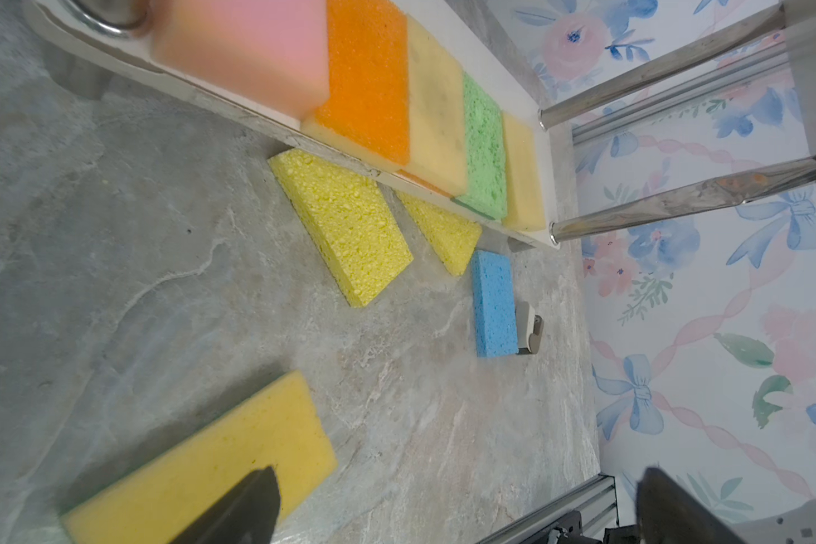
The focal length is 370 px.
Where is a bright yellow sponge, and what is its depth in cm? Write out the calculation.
Location: (526, 217)
Endpoints: (524, 124), (524, 231)
Size in pixels = 231 - 124 = 107 px
Physical size ≈ 12.1 cm
Depth = focal length * physical size / size in pixels = 370 * 12.1 / 107 = 41.8 cm
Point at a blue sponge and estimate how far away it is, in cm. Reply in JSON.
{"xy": [492, 280], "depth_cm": 46.9}
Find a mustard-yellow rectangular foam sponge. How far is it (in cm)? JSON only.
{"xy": [125, 524], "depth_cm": 16.8}
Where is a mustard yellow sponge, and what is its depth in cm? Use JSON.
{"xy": [451, 233], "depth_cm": 40.8}
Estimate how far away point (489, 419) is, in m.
0.44
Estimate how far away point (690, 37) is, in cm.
69.8
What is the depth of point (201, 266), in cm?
22.5
